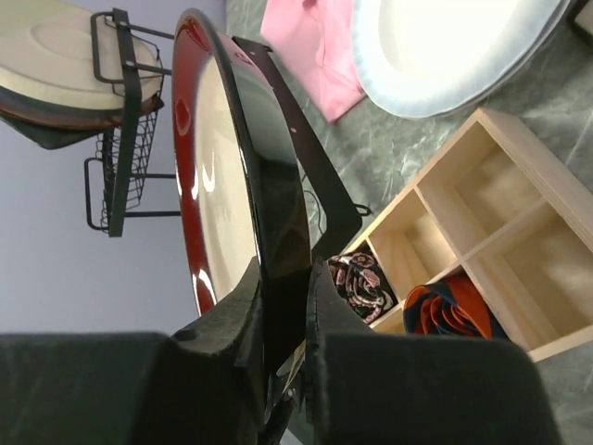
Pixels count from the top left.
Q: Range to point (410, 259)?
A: Measured from the camera, point (410, 259) is 36.1 cm away.
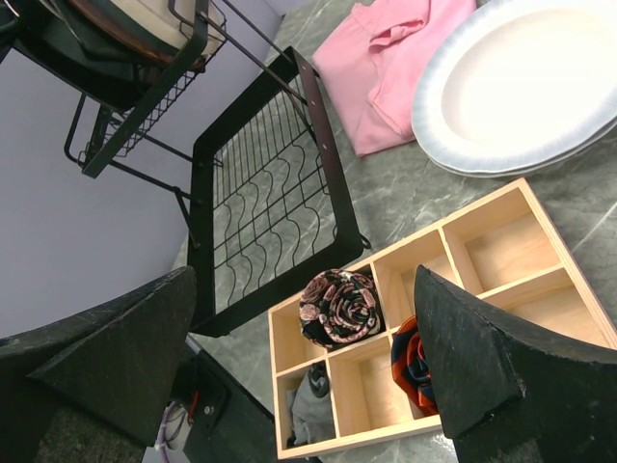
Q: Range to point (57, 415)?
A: Measured from the camera, point (57, 415) is 7.2 cm away.
